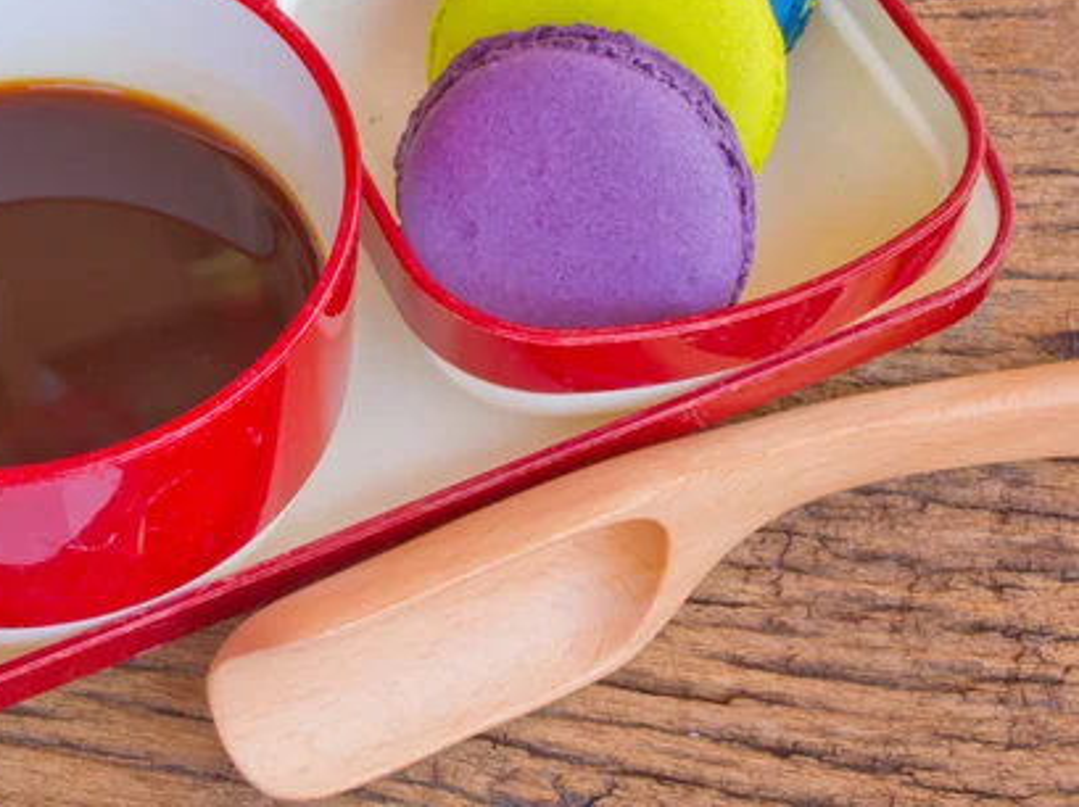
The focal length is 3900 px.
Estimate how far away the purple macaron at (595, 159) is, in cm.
49.1
